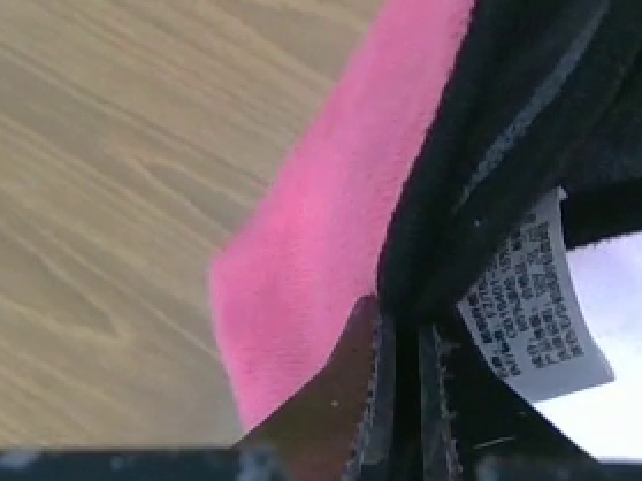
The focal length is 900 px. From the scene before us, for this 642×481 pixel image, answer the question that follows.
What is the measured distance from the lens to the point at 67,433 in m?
0.42

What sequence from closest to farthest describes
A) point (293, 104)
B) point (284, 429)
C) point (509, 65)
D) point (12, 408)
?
point (284, 429), point (509, 65), point (293, 104), point (12, 408)

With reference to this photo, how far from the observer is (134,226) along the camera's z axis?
0.39m

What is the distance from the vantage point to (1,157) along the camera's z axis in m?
0.40

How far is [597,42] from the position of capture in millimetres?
136

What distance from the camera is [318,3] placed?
1.107 ft

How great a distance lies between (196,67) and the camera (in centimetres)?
36.1

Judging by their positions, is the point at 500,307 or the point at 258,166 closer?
the point at 500,307

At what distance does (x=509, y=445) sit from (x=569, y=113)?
0.221 ft

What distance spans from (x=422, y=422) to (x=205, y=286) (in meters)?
0.29

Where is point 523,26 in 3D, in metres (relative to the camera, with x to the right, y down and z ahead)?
(0.032, -0.033, 0.137)

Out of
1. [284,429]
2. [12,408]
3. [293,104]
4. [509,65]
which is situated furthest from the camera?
[12,408]

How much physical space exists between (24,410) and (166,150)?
0.14 meters

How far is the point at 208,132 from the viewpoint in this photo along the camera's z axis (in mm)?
364

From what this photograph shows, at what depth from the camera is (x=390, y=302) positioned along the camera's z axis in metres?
0.13

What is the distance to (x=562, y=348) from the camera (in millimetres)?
155

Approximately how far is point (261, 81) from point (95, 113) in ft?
0.25

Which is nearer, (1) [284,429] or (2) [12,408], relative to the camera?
(1) [284,429]

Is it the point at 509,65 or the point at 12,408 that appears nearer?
the point at 509,65

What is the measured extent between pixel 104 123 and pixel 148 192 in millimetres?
34

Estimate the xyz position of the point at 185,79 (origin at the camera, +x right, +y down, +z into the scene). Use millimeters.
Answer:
(-53, -64, 363)

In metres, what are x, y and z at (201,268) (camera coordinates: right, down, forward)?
(-0.048, 0.011, 0.376)

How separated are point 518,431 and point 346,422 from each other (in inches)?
0.64
